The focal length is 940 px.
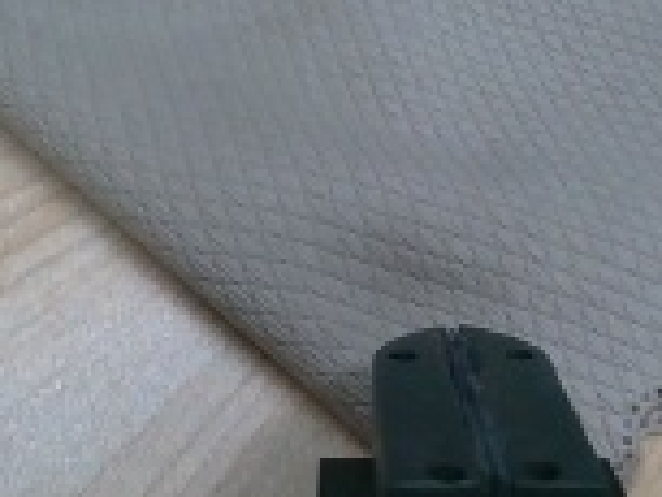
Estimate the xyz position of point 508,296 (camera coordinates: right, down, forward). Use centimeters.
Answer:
(2.1, 0.6, 11.0)

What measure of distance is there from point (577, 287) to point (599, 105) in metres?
0.039

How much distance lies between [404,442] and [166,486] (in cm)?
3.9

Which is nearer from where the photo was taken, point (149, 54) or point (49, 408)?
point (49, 408)

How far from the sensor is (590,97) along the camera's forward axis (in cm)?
14.3

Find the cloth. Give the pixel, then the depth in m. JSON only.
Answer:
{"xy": [417, 75], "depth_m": 0.142}

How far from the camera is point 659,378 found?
0.390ft

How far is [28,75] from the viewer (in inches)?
5.28

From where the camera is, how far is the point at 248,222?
126 mm

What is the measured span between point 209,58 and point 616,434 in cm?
7.7

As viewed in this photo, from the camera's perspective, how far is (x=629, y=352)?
0.119 m

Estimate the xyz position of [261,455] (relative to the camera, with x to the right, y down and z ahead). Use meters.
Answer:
(-0.008, 0.025, 0.110)

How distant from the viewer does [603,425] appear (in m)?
0.110

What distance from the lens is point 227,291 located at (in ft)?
0.395

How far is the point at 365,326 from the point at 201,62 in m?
0.047

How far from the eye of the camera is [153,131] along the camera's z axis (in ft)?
0.433

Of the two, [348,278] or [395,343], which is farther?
[348,278]
